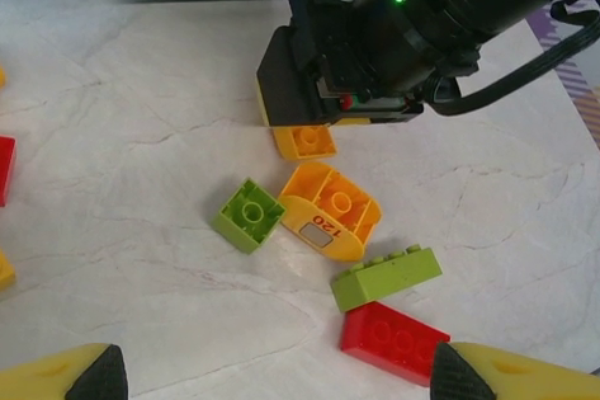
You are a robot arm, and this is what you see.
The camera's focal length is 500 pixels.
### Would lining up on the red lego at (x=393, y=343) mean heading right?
yes

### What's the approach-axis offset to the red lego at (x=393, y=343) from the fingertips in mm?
The fingertips would draw level with the red lego at (x=393, y=343) after a forward move of 156 millimeters.

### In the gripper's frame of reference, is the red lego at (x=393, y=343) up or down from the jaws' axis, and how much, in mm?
The up/down offset of the red lego at (x=393, y=343) from the tool axis, in the gripper's frame, is 144 millimeters down.

